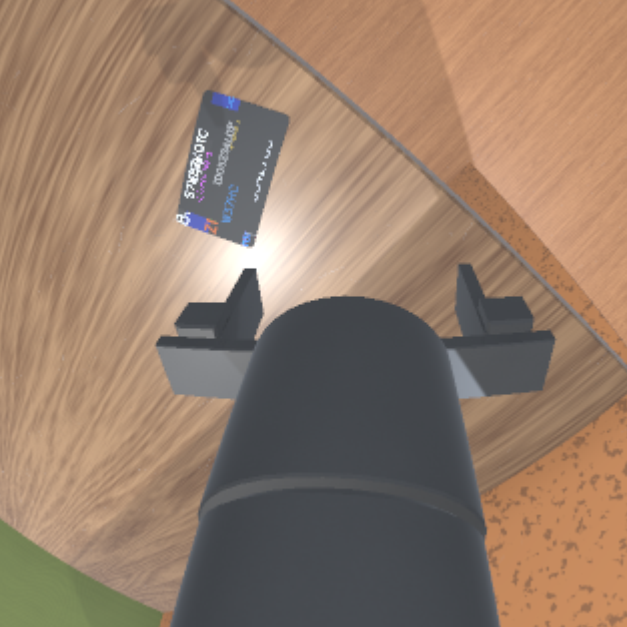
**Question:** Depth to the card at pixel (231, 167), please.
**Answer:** around 23 cm

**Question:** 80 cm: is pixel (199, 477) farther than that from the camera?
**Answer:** nope

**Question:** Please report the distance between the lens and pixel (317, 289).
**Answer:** around 27 cm

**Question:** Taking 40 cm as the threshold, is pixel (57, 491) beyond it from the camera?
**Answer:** yep

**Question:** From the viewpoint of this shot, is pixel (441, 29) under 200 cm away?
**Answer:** yep

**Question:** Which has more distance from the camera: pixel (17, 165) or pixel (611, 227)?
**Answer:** pixel (611, 227)

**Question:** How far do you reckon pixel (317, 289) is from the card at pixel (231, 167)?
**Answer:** around 9 cm

